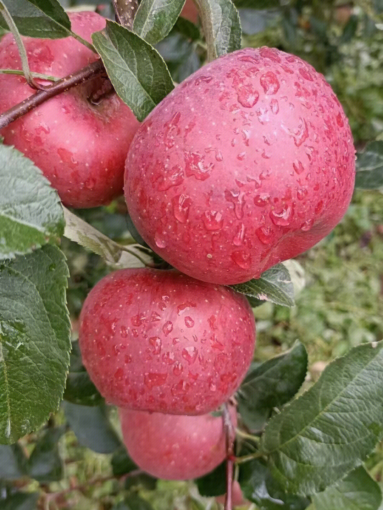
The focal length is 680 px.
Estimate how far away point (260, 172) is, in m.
0.221
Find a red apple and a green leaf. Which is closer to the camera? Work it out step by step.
Red apple: at (240, 166), depth ≈ 22.1 cm
Green leaf: at (133, 68), depth ≈ 25.2 cm
Comparison: 22.1 < 25.2
Closer: red apple
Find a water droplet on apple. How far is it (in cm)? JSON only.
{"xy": [181, 207], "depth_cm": 22.7}
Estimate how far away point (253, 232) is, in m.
0.227
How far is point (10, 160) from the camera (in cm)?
20.9
